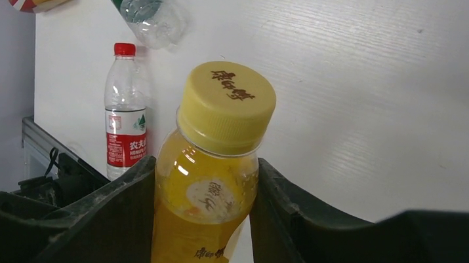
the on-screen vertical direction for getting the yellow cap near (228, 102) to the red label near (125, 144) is down
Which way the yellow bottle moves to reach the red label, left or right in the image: left.
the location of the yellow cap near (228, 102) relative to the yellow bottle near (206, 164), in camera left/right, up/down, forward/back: 7 mm right, 22 mm up and 9 mm back
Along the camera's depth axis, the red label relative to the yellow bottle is farther.
